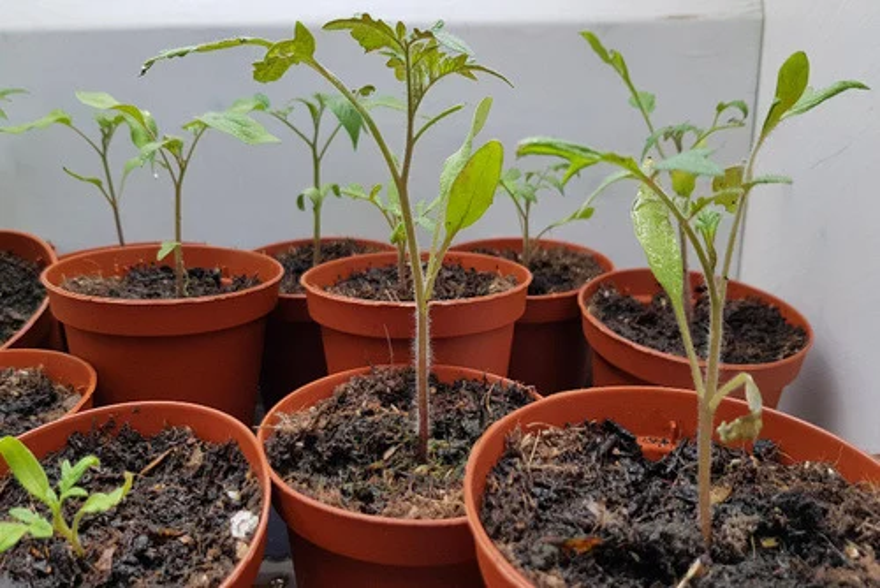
For my lab report, what is the width of the terracotta plastic pot at (169, 331)?
[a] 1 cm
[b] 5 cm
[c] 8 cm
[d] 2 cm
[c] 8 cm
depth from camera for the terracotta plastic pot at (169, 331)
[a] 67 cm
[b] 35 cm
[b] 35 cm
